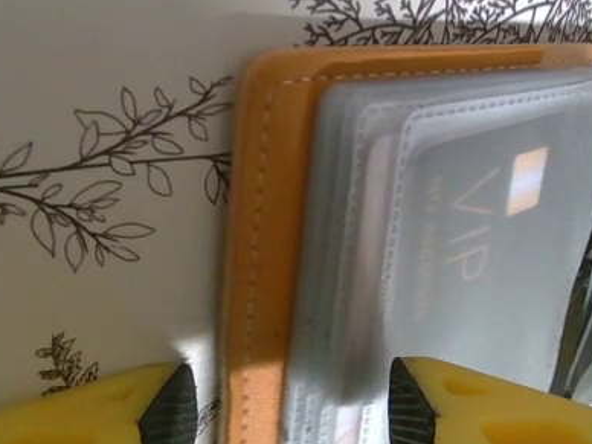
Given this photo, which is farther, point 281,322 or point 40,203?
point 281,322

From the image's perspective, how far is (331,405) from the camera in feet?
0.32

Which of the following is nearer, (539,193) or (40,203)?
(40,203)

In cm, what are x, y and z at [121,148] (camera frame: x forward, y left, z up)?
(7.2, 2.2, 0.9)

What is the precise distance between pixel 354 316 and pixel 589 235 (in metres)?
0.06

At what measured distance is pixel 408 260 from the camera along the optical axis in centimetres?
9.1

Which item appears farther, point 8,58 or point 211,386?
point 211,386

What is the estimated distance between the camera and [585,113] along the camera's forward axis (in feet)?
0.34

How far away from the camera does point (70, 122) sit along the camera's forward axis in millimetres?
68

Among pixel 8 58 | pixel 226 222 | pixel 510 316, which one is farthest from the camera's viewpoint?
pixel 510 316

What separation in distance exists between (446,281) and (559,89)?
0.119ft

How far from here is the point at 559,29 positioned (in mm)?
109

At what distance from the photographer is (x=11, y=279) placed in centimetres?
7.2

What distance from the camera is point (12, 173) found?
0.218 ft

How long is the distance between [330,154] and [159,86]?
0.02m

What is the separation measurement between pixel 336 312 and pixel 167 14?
48 mm

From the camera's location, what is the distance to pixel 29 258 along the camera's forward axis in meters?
0.07

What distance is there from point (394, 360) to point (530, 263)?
0.123 feet

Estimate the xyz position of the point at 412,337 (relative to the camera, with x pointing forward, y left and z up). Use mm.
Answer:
(100, -19, -19)

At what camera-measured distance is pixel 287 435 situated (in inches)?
3.95

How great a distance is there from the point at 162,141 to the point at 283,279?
0.03 meters

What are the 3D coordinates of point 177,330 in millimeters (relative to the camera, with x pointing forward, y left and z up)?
(89, 18, -16)

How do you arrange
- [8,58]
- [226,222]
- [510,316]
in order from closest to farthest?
[8,58] → [226,222] → [510,316]
